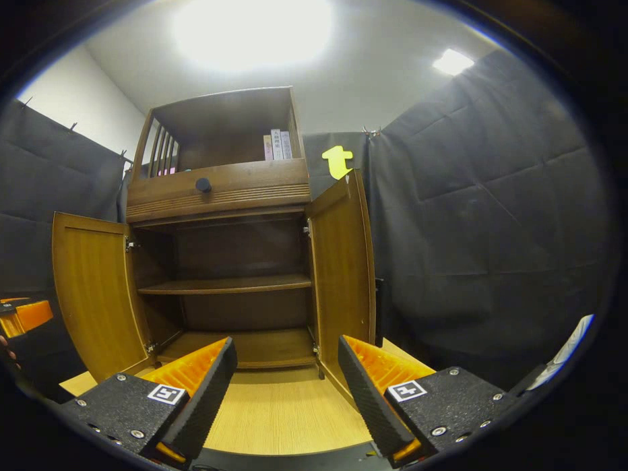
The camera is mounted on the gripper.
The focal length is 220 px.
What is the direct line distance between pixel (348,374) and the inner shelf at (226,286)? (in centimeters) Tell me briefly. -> 52.9 cm
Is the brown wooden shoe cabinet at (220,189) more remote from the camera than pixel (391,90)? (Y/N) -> N
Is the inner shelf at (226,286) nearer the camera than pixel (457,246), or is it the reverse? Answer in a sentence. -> The inner shelf at (226,286) is closer.
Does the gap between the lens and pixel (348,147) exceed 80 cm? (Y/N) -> Y
